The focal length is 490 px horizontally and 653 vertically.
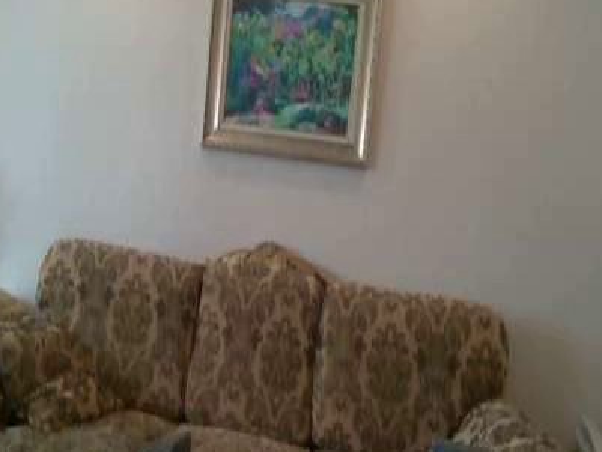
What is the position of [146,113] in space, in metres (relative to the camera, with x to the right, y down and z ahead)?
(-0.773, -0.417, 2.466)

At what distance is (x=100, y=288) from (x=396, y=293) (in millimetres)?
1290

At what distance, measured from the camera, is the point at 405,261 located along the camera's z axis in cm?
231.4

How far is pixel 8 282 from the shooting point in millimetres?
2493

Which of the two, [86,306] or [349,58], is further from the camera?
[349,58]

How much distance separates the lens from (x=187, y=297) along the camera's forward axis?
2112 millimetres

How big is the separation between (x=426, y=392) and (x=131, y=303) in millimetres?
1272

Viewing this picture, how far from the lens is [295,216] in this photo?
2.375m

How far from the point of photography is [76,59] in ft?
8.247

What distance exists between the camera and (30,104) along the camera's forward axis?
252.7 centimetres

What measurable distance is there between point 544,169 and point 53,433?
85.82 inches

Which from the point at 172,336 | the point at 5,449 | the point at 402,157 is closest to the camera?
the point at 5,449

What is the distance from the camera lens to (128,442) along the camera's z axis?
1.660 metres

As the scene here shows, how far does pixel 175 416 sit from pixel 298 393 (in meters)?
0.527

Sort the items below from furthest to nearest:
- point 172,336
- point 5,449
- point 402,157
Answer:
point 402,157 → point 172,336 → point 5,449

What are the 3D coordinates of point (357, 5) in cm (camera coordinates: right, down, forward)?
(25.8, -76.2, 236.9)

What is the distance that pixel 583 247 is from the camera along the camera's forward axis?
224.4 centimetres

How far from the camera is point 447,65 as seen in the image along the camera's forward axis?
2.343m

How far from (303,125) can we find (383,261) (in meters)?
0.614

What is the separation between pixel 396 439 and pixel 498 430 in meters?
0.407

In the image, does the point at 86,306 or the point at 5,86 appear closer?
the point at 86,306

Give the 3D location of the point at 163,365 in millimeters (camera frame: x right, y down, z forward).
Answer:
(-590, 446, 2042)

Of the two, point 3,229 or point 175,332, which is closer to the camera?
point 175,332
